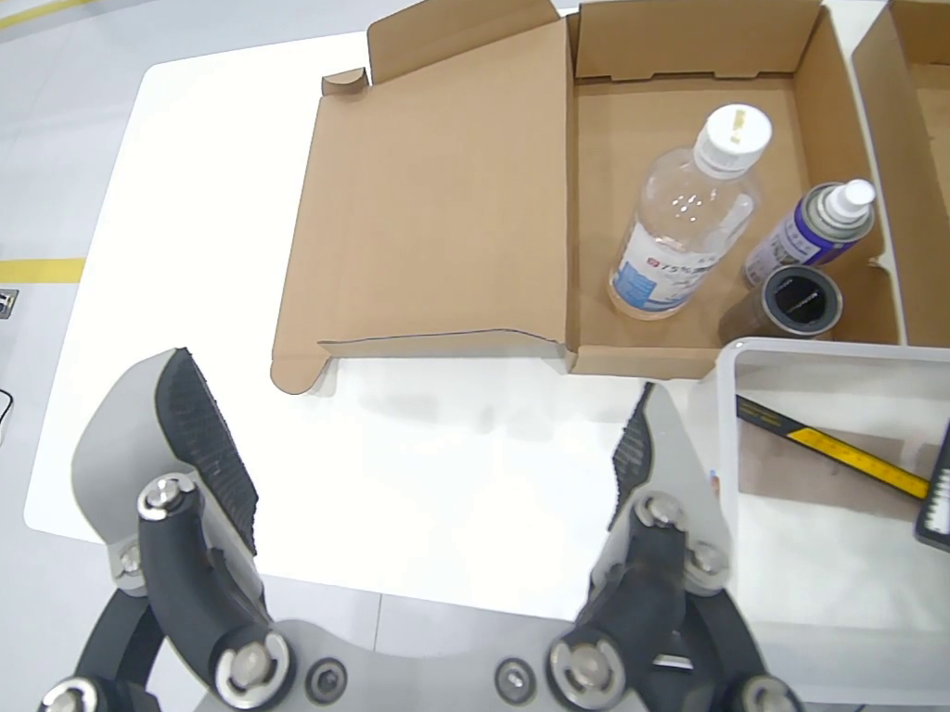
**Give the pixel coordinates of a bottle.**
(689,228)

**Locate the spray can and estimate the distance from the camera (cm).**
(810,232), 27.7 centimeters

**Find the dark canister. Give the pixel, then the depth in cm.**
(801,305), 29.5 centimeters

